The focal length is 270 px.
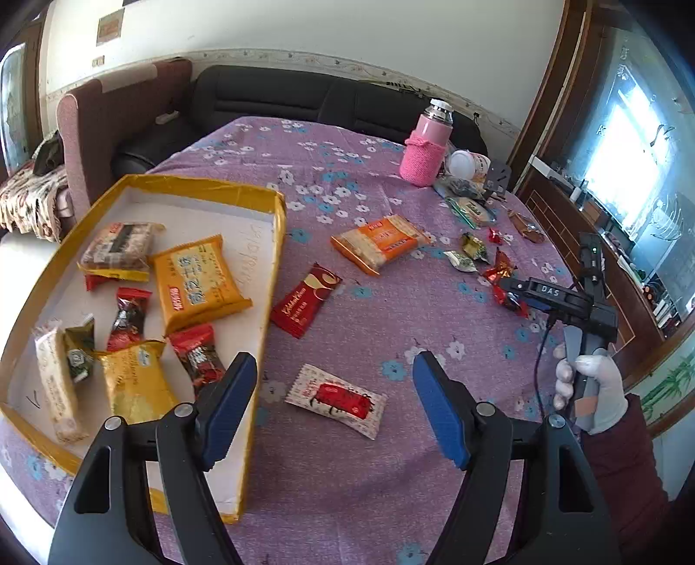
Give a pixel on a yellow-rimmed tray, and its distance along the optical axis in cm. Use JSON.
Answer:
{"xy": [278, 244], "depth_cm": 23.9}

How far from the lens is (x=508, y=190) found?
1.399 meters

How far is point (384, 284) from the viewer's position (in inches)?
11.75

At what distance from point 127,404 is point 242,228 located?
9.14 inches

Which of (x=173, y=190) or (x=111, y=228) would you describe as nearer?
(x=111, y=228)

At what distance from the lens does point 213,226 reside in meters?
0.291

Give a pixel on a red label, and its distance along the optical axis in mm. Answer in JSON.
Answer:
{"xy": [336, 400], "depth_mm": 185}

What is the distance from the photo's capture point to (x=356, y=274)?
0.299 m

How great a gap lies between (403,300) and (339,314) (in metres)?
0.079

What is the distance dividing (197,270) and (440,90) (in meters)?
1.845

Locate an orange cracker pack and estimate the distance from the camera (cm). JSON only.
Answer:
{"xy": [380, 244], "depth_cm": 31.4}

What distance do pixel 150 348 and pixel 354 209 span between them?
325 mm

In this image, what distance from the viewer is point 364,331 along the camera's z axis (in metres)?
0.250

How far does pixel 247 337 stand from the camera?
213mm

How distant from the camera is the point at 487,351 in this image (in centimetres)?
26.4

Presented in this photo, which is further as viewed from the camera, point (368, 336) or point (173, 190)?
point (173, 190)

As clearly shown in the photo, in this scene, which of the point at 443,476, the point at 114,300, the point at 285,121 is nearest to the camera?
the point at 443,476

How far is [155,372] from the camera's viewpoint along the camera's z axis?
14.5cm

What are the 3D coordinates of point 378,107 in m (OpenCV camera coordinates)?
(0.255, -1.007, 1.268)

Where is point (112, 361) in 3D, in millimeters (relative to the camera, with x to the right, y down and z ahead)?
(-154, 53, 133)

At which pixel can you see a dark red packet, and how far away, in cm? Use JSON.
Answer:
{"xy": [306, 300], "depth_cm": 24.6}
